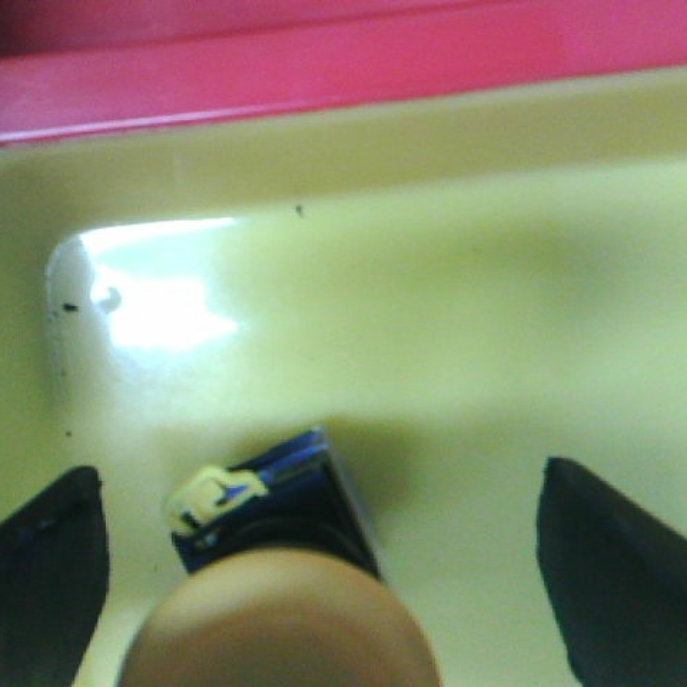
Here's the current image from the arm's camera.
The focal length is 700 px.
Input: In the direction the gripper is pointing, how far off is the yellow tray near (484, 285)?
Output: 50 mm
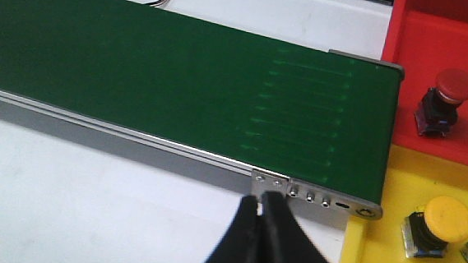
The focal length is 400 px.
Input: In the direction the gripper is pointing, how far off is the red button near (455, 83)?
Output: 273 mm
